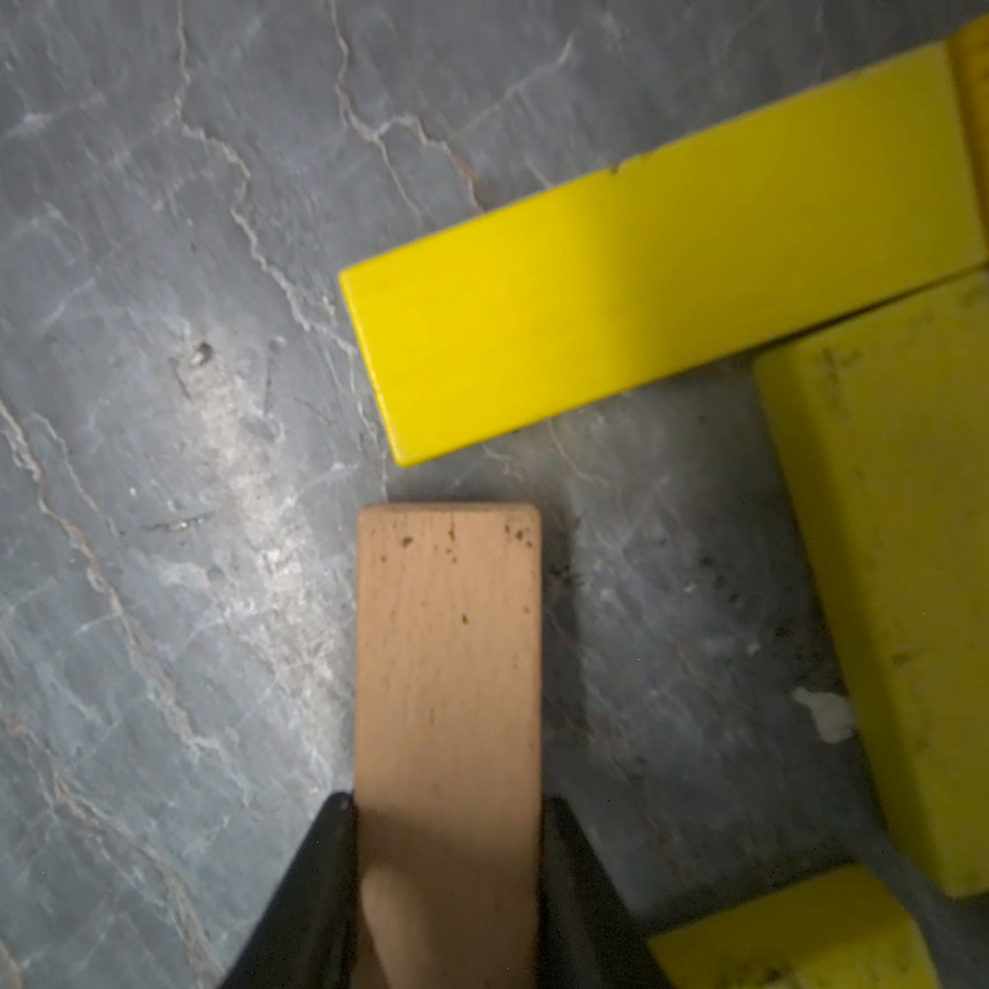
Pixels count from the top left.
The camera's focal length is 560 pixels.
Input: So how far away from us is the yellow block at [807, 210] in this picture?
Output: Around 78 millimetres.
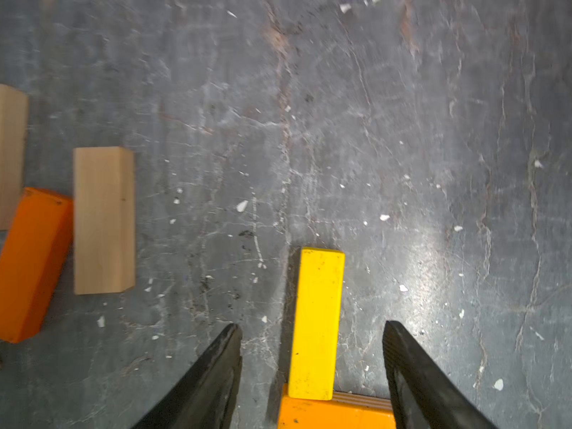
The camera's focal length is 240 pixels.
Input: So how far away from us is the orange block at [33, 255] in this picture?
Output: Around 153 millimetres.
